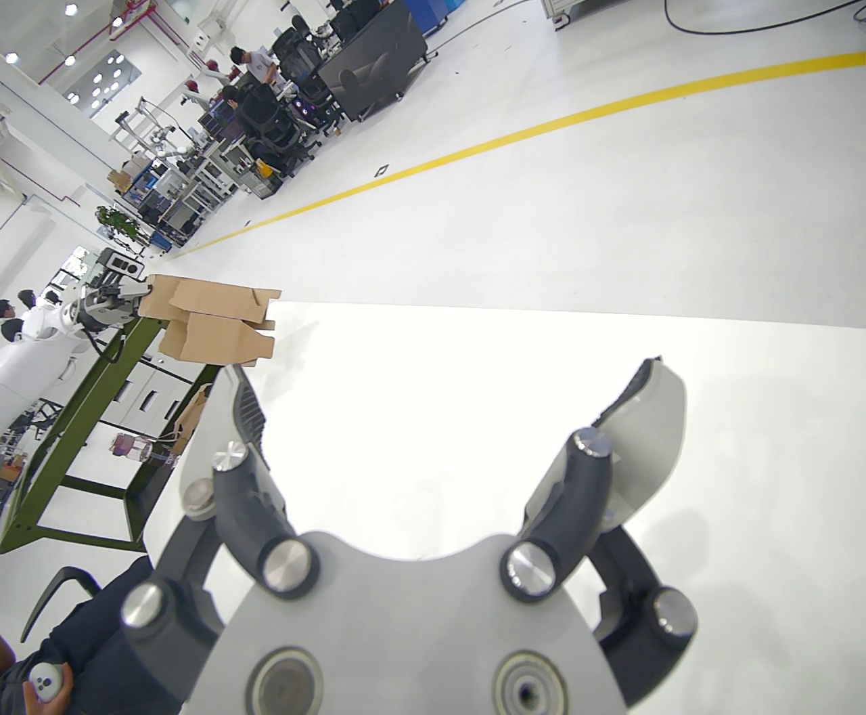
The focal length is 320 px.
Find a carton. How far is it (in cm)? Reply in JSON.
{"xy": [214, 326], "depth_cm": 53.6}
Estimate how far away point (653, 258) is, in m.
0.97
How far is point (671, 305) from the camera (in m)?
0.87
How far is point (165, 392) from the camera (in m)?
1.45
